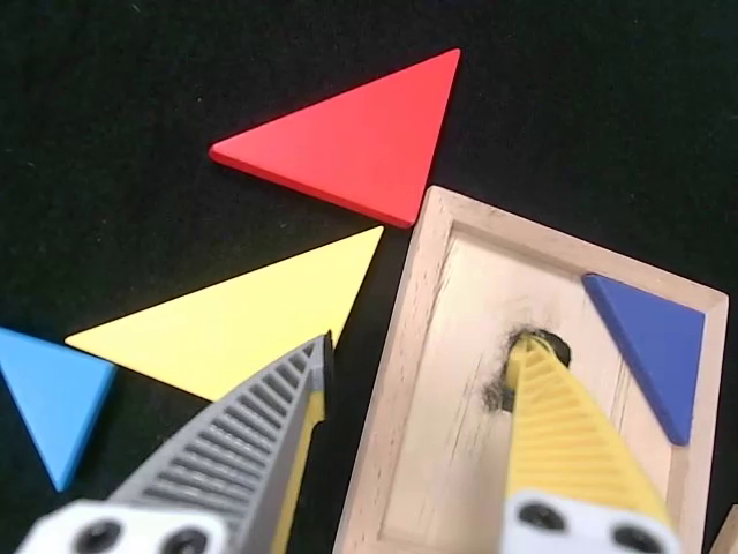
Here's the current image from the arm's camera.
<question>How far does the spot at x=678, y=483 sit from the yellow triangle at x=241, y=319 (centimeters)? Digits only.</question>
<answer>15.3</answer>
<question>Checking: how far is the yellow triangle at x=241, y=319 from my camera right now (centimeters)? Digits only.</question>
<answer>15.0</answer>
<question>Which one is less deep in the scene, the spot at x=732, y=268 or the spot at x=145, y=156?</question>
<answer>spot at x=145, y=156</answer>
